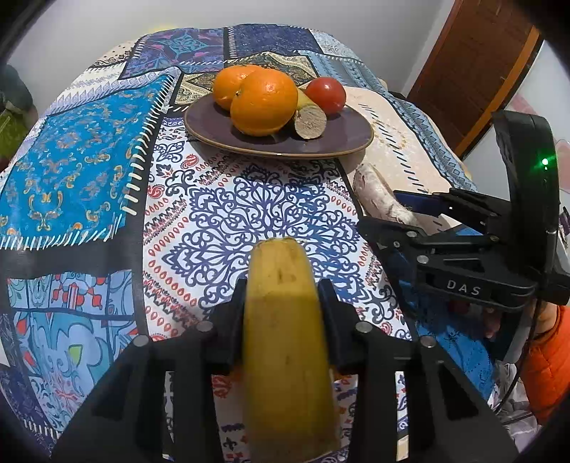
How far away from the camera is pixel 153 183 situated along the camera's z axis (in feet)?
0.468

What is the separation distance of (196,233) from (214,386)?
96 mm

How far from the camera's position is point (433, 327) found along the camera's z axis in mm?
128

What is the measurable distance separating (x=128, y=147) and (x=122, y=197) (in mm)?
53

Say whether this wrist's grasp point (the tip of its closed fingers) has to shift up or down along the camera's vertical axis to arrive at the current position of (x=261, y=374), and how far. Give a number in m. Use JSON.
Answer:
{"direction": "down", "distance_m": 0.017}

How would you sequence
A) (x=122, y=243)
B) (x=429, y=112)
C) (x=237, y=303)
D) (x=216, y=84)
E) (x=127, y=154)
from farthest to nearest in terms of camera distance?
(x=429, y=112), (x=216, y=84), (x=127, y=154), (x=122, y=243), (x=237, y=303)

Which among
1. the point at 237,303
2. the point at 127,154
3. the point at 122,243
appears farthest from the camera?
the point at 127,154

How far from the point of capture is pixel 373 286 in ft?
0.455

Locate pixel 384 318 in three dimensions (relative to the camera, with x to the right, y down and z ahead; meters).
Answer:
(0.066, 0.059, 0.128)

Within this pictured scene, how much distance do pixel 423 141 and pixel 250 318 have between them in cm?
32.5

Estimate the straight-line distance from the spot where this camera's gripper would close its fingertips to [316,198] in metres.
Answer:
0.074

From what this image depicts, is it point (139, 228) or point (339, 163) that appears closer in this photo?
point (139, 228)

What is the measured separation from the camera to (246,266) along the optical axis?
0.133 meters

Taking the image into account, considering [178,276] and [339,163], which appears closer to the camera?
[178,276]

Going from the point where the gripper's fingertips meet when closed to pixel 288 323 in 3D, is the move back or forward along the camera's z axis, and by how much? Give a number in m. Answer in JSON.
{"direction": "back", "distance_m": 0.050}

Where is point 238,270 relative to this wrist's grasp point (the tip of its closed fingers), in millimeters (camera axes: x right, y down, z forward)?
(-29, -10, 0)

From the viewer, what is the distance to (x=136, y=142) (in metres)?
0.145

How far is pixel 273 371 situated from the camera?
0.065 meters

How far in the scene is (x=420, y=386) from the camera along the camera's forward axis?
0.048m

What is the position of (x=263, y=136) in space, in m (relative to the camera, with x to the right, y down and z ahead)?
(-0.020, -0.082, 0.180)

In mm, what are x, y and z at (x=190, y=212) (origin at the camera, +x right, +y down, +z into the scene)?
(-66, -12, 142)

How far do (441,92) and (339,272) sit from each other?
2.085m

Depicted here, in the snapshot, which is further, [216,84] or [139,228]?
[216,84]

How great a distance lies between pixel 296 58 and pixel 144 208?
1.251 ft

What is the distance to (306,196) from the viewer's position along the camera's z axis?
0.552 ft

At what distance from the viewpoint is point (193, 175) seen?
156 mm

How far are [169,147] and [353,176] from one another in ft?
0.549
